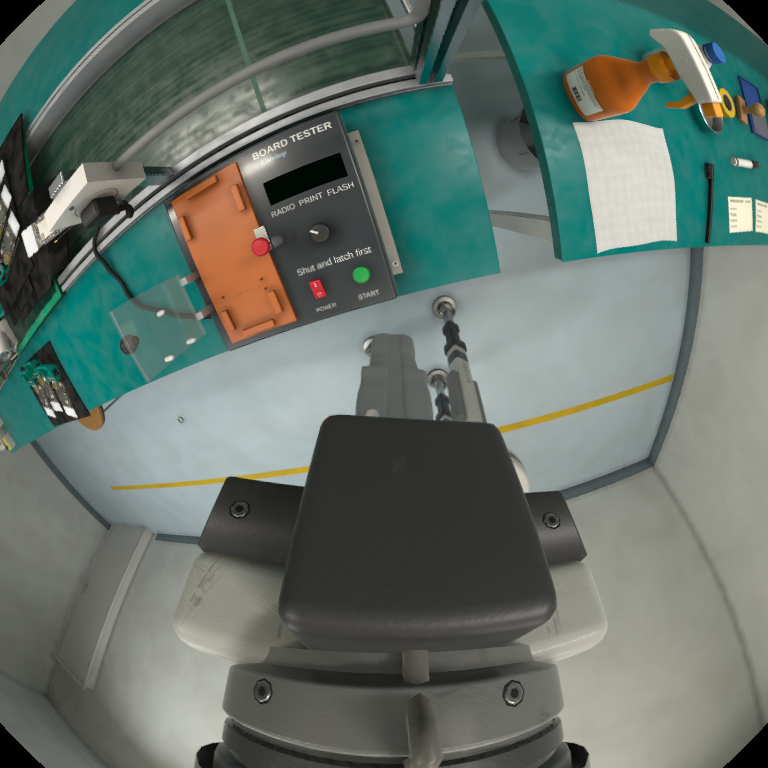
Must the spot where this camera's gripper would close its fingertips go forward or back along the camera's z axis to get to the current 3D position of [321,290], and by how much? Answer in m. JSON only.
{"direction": "forward", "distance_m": 0.183}

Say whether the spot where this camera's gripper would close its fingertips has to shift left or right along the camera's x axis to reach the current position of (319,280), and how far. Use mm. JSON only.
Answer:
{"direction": "left", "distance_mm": 80}

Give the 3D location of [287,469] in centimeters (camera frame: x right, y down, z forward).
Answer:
(-56.7, 50.2, 170.6)

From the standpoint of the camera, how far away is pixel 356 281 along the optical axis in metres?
0.343

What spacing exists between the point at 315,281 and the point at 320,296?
21 millimetres

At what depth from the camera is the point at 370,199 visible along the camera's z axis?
337 mm

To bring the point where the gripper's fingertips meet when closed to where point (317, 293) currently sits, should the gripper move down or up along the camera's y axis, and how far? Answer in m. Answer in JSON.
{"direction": "up", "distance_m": 0.088}

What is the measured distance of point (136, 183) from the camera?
20.6 centimetres

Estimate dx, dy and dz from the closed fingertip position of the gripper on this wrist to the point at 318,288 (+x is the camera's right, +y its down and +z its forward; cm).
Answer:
(-8.2, -9.3, 18.1)

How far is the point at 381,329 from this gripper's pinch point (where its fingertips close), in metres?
1.086

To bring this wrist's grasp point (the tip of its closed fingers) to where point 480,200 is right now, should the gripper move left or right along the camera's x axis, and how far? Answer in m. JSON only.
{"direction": "right", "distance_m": 0.119}

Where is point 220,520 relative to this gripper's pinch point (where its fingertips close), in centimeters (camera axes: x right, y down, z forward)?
(-3.8, 4.8, -11.5)

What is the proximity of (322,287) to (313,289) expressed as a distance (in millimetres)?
11

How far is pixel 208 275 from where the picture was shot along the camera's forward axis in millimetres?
334

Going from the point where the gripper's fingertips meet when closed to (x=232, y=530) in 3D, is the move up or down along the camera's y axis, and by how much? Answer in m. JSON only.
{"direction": "down", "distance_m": 0.049}

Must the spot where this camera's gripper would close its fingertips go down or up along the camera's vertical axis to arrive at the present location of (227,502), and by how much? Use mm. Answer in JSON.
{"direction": "down", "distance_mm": 45}

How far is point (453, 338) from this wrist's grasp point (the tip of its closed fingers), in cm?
77.0

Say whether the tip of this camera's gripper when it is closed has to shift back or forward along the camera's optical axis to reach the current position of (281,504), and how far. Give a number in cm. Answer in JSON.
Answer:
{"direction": "back", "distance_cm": 10.9}

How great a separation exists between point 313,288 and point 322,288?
1.1 cm

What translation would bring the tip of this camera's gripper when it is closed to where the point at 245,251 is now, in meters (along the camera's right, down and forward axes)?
(-0.170, -0.139, 0.153)
